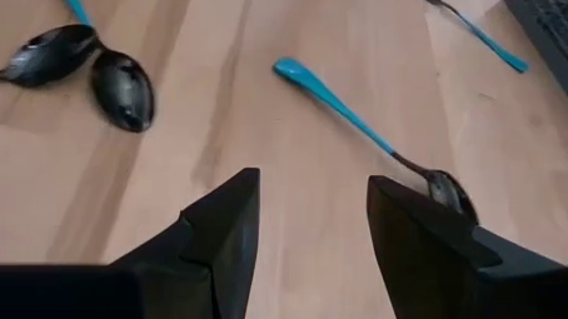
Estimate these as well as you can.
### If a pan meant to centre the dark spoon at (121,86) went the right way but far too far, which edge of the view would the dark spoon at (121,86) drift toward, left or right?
right

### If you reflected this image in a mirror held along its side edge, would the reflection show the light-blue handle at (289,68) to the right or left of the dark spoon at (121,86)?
left

